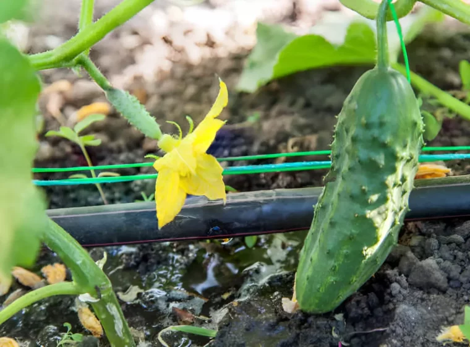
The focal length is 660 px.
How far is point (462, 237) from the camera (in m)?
0.306
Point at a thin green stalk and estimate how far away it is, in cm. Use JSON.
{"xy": [93, 173], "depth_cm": 35.9}
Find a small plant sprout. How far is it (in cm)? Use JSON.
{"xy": [83, 145], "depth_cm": 36.6}
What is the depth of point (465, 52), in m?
0.423
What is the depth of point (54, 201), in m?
0.375
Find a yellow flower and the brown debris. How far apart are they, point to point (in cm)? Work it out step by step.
Yellow flower: pixel (189, 165), depth ~ 23.7 cm
Brown debris: pixel (89, 321), depth ~ 30.0 cm
Difference in the image plane ~ 8.6 cm
Depth difference = 30.0 - 23.7 = 6.3 cm
Distance = sqrt(difference in the image plane**2 + depth difference**2) = sqrt(8.6**2 + 6.3**2) = 10.7 cm
